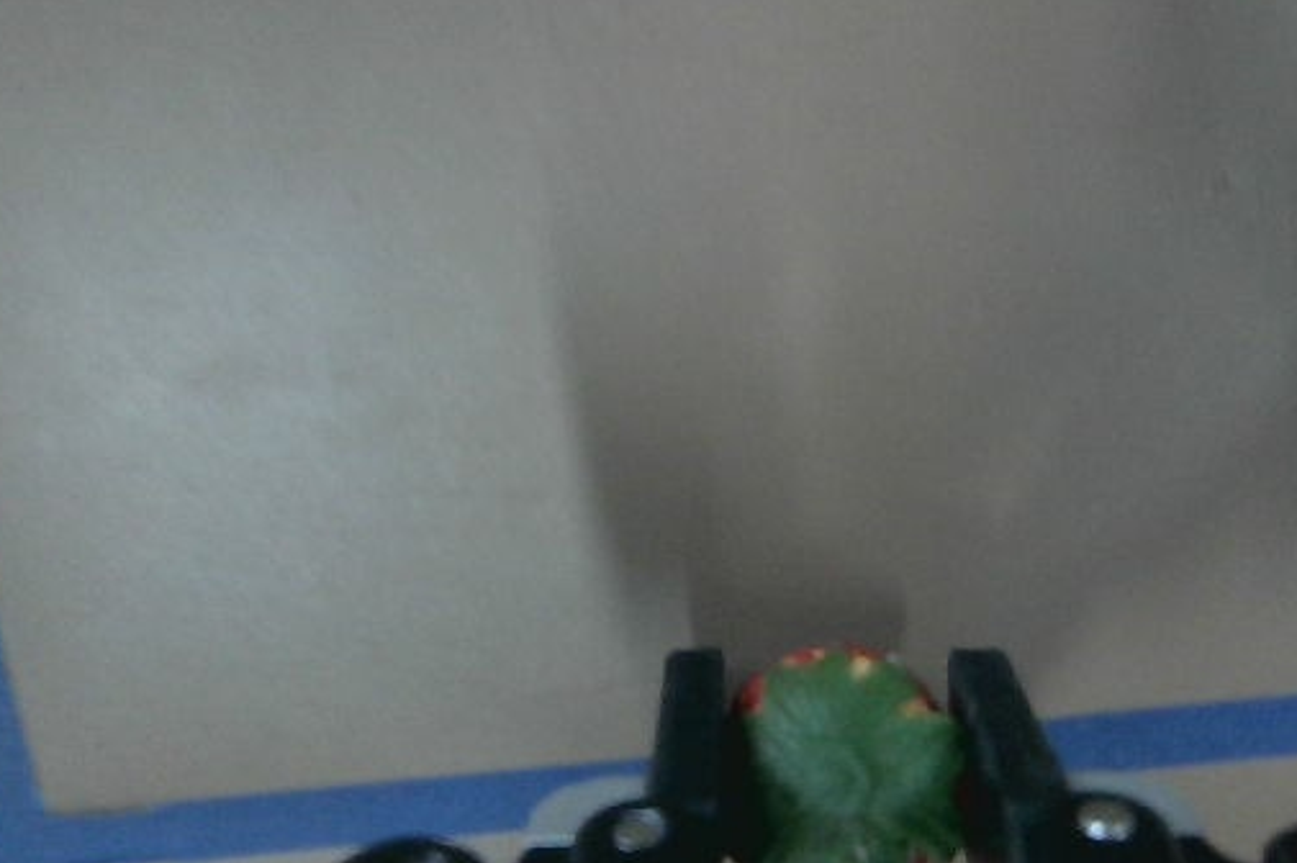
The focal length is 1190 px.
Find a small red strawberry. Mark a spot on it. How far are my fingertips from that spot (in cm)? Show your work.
Where the fingertips would meet: at (836, 726), depth ≈ 16.0 cm
Small red strawberry: at (853, 753), depth ≈ 13.5 cm
Forward = object depth − fingertip depth = 13.5 − 16.0 = -2.5 cm
Right of the fingertips ≈ 0.0 cm
Down from the fingertips ≈ -0.6 cm
Straight-line distance = √(forward² + right² + down²) = √((-2.5)² + 0.0² + (-0.6)²) = 2.6 cm
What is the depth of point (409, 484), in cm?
14.8
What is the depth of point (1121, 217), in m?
0.15
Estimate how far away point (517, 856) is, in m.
0.16
